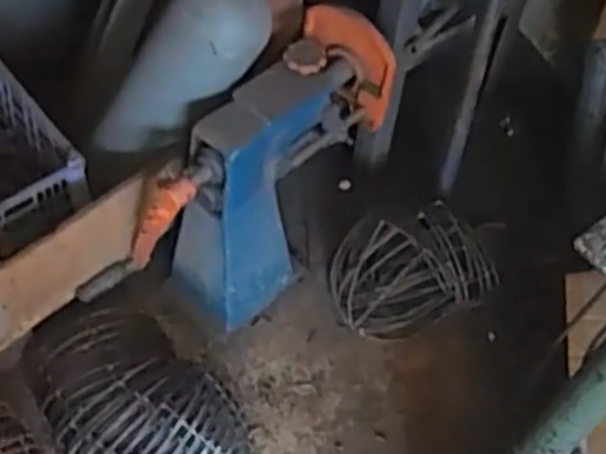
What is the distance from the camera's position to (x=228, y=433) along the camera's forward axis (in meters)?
1.33

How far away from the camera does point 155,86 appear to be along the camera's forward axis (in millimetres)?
1405

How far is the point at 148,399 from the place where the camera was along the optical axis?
1304 mm

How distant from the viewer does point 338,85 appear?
4.872 ft

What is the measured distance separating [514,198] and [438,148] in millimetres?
386

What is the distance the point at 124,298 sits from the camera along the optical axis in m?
1.51

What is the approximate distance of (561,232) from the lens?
1.88m

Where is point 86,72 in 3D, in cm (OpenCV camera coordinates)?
(-46.0, -32.6, 183.1)

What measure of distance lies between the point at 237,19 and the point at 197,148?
0.20 m

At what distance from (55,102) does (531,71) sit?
1.08 meters

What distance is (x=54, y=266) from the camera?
1.37 meters

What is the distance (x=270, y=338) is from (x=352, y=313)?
6.43 inches

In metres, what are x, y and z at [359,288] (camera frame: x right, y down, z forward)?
(0.108, 0.119, 1.569)

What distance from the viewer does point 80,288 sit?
145.0 cm

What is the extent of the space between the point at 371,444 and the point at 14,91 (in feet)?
3.00

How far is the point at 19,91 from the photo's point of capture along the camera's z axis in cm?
157.8

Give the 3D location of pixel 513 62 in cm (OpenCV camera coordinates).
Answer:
(47.7, -36.6, 191.2)

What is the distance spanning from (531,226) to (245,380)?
2.706 ft
